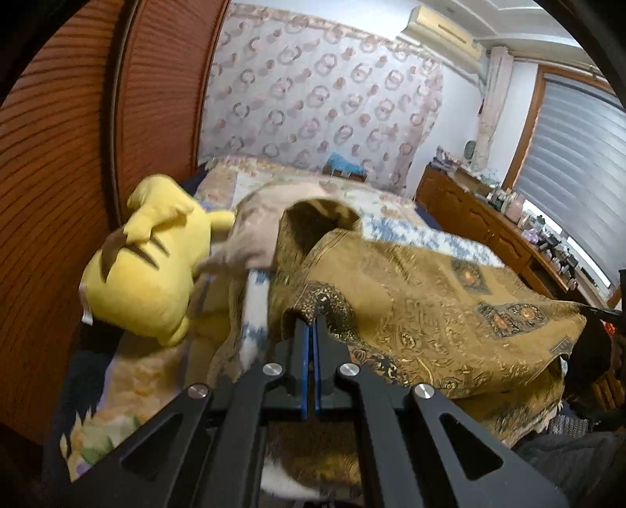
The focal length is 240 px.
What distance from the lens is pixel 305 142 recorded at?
2.01 m

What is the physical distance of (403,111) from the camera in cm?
184.4

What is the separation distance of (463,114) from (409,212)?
1.65m

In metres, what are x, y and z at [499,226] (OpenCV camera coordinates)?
(1.371, -0.248, 1.349)

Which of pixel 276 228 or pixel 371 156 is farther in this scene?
pixel 371 156

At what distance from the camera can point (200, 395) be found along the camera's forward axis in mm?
60

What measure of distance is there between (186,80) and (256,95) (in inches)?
46.89

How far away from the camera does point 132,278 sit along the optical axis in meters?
0.33

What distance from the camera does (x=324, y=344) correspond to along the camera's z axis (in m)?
0.09

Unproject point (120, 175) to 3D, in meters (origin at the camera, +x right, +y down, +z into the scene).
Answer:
(-0.531, -0.237, 0.487)

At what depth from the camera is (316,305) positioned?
0.376ft

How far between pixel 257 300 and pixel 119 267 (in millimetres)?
279

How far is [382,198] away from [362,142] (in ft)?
2.88

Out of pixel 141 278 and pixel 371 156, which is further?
pixel 371 156

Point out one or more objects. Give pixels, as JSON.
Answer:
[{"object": "mustard-gold patterned woven cloth", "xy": [430, 312]}]

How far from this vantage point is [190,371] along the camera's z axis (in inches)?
15.17

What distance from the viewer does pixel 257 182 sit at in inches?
48.20

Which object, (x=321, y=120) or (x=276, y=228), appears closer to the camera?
(x=276, y=228)
